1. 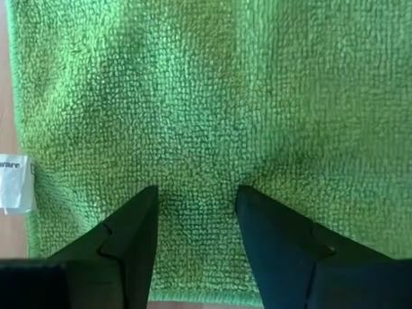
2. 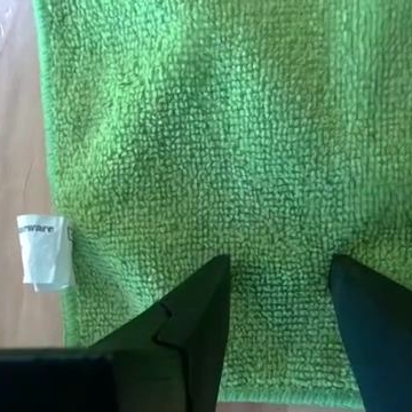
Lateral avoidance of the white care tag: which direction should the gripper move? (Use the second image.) Right
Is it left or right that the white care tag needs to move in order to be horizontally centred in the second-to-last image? Right
